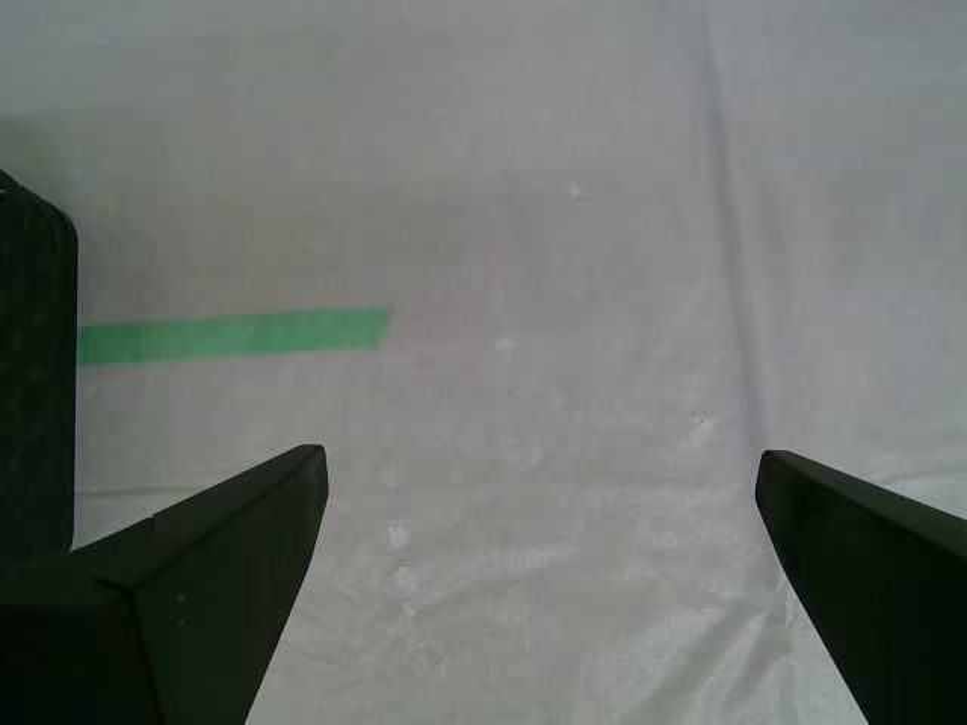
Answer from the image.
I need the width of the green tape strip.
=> About 1.9 centimeters across.
